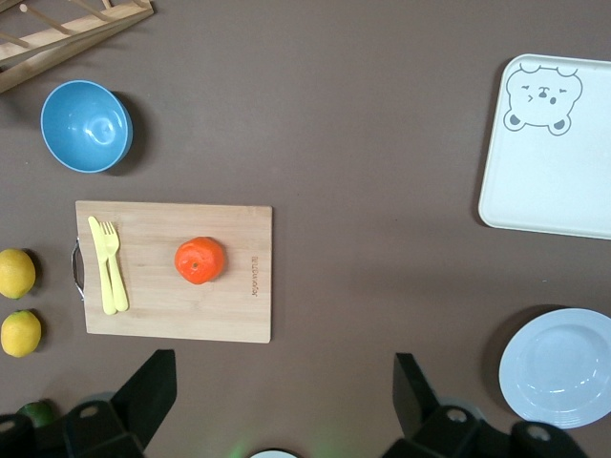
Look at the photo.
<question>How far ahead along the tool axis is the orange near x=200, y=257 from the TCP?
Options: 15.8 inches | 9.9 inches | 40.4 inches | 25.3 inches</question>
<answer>15.8 inches</answer>
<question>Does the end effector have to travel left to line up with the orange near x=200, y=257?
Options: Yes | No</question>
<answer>Yes</answer>
